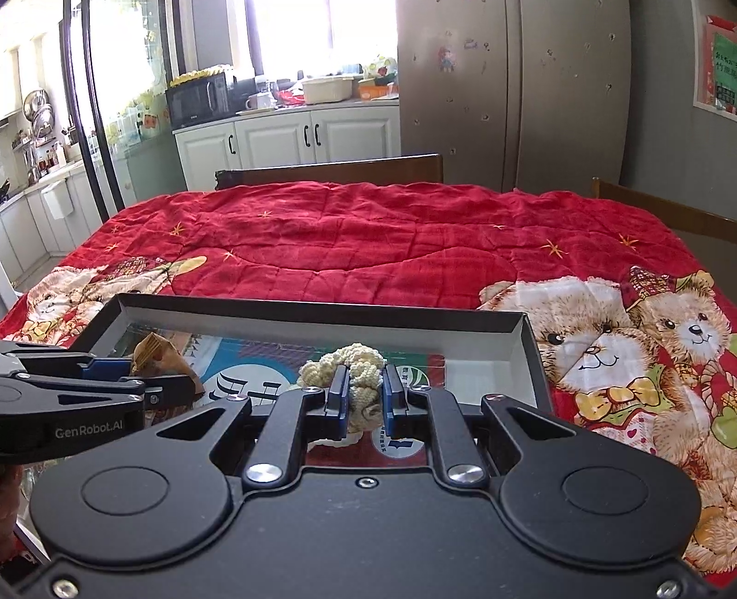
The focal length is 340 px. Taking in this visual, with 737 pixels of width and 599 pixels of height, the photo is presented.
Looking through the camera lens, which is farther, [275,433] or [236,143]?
[236,143]

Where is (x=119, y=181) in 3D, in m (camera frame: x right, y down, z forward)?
(-1.365, -0.602, 1.465)

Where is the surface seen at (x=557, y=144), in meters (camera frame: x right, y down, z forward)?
(0.704, -0.539, 1.046)

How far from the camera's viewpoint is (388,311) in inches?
8.22

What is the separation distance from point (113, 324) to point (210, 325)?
3.95 inches

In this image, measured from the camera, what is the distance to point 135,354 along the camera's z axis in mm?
171

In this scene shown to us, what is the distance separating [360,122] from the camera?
149.5cm

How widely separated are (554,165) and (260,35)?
190.1 centimetres

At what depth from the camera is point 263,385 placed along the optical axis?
0.661 feet

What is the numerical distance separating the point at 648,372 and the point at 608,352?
0.124 feet

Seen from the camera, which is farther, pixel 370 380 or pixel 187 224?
pixel 187 224

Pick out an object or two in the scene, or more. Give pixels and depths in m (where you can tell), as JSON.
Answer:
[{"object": "paper cone", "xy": [156, 357], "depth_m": 0.176}, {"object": "cream knitted ring", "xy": [365, 373]}, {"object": "box", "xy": [322, 313], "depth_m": 0.216}]

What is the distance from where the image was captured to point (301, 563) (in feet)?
0.117

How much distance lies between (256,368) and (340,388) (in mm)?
126

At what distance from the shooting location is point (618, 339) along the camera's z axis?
0.695ft

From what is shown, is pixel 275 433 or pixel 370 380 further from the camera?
pixel 370 380

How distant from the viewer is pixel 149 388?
15.4cm

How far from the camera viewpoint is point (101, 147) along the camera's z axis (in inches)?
49.72
